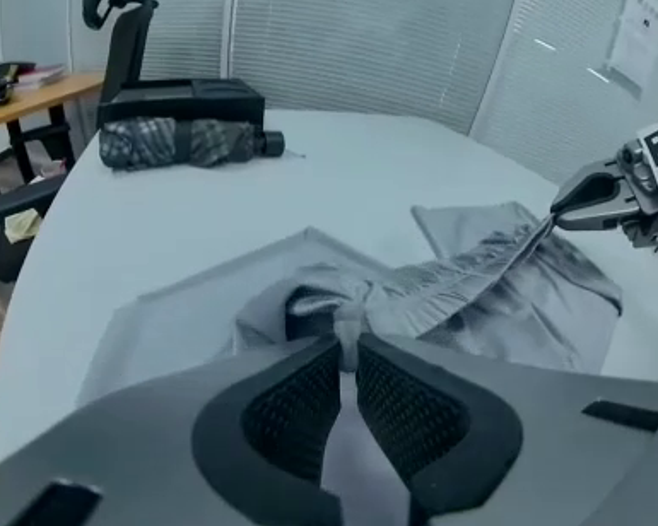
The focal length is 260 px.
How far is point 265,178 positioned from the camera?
31.9 cm

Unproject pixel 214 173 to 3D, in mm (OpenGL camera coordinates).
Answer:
(-151, 112, -308)

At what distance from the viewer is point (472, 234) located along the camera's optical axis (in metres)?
0.295

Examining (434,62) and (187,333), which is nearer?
(187,333)

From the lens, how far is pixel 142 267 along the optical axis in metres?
0.191

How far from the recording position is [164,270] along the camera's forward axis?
0.193m

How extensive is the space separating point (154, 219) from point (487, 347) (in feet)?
1.025

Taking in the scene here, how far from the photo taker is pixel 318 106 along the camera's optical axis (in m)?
0.932

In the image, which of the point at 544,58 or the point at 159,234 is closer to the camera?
the point at 159,234

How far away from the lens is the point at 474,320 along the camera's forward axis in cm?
18.4

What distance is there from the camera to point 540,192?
1.557 ft

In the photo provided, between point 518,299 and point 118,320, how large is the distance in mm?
320

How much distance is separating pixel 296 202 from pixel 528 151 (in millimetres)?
1205

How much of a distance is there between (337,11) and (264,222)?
956mm

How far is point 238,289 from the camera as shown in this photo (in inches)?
7.46

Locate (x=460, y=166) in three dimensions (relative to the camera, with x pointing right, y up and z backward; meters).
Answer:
(0.282, 0.199, -0.483)

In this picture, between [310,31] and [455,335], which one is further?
[310,31]

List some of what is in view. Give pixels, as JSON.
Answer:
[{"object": "cloth", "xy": [479, 287]}]
